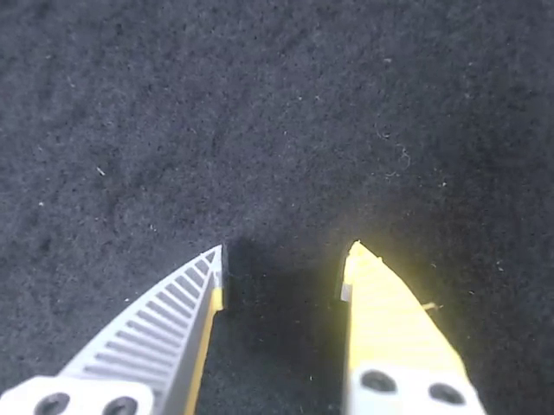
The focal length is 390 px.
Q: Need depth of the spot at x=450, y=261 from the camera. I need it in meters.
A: 0.132 m
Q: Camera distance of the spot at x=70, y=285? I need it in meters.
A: 0.129 m
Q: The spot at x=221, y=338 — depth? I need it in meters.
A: 0.131 m
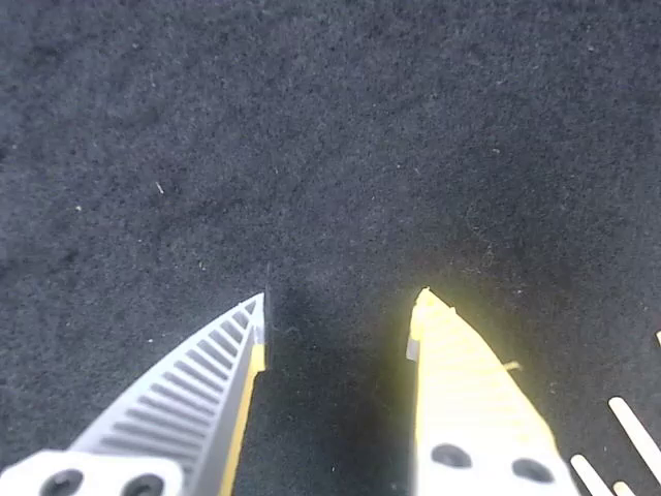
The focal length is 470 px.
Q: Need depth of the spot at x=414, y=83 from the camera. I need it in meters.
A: 0.134 m
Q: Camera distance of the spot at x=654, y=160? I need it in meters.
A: 0.146 m
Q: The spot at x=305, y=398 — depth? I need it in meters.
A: 0.139 m
